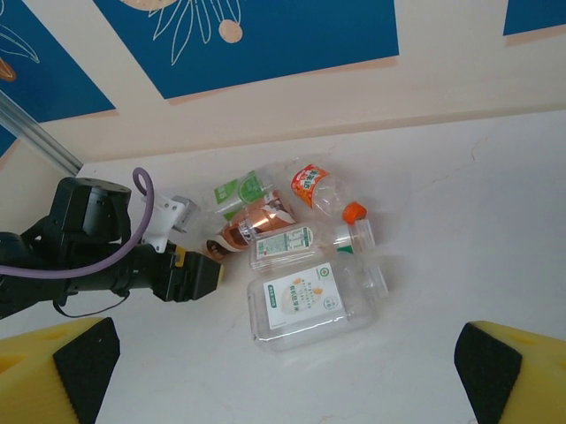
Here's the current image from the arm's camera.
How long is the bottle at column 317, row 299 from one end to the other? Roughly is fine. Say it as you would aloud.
Sixteen centimetres
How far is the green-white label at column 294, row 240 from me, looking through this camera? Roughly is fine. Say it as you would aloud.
Forty-five centimetres
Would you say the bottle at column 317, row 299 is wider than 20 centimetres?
No
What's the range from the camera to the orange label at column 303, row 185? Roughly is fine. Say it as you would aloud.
Fifty centimetres
